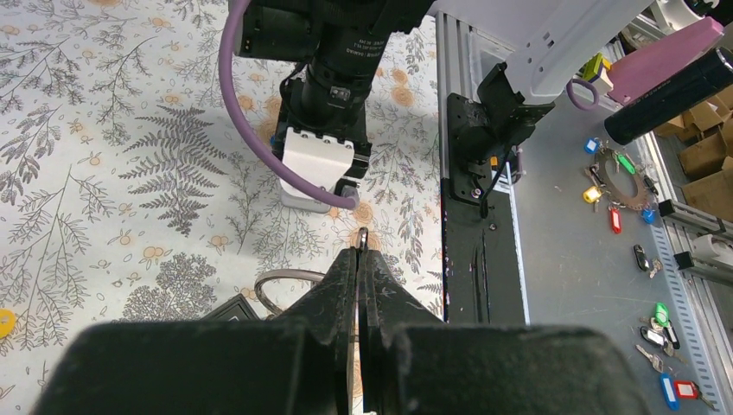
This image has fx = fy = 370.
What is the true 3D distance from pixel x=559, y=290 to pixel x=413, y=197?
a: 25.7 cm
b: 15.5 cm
a: 25.7 cm

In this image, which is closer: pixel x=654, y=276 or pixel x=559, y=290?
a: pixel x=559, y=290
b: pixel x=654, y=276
a: pixel x=559, y=290

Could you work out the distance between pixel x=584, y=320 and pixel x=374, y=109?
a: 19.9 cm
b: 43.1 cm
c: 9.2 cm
b: 43.1 cm

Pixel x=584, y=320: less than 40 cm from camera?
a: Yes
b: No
b: No

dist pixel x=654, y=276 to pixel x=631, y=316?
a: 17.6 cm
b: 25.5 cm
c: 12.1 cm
c: 12.1 cm

